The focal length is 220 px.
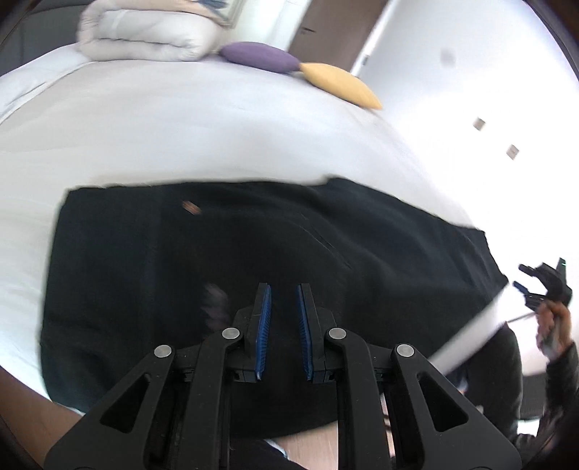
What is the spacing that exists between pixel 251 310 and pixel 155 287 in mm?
110

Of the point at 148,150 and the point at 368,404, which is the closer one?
the point at 368,404

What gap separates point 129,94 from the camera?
397 mm

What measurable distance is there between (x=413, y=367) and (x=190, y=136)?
0.418 m

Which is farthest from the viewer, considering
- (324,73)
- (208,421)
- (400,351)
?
(324,73)

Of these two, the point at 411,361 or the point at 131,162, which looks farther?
the point at 131,162

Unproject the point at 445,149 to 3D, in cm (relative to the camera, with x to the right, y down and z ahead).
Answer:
(149.4, -81.5, 155.6)

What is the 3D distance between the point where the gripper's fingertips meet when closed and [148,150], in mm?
315

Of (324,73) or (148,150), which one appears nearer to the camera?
(148,150)

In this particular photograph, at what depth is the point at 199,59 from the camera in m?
0.783

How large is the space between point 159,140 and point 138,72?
597 millimetres

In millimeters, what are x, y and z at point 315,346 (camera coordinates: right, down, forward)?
(11, 39, 72)

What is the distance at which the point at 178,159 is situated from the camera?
29.6 centimetres

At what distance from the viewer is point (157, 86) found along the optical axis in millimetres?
467

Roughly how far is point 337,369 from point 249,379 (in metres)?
0.030

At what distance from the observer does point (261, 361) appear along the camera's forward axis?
6.8cm

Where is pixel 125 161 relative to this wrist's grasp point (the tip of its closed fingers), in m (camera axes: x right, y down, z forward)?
(-0.233, -0.146, 0.127)

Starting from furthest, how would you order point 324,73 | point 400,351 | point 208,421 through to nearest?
point 324,73 > point 400,351 > point 208,421

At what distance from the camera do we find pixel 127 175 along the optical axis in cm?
24.5

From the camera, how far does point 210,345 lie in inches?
2.67

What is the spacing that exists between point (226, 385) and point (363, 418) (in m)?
0.040

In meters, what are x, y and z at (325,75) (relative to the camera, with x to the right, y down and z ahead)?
(0.224, -0.866, 0.958)

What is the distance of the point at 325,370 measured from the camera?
6.3 cm

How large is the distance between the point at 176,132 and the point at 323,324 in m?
0.397

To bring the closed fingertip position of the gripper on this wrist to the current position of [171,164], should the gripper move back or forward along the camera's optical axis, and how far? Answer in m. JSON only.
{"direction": "forward", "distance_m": 0.155}

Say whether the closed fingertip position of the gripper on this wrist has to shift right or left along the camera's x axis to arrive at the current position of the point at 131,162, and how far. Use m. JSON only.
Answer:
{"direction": "left", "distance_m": 0.225}

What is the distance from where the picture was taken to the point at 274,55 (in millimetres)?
970
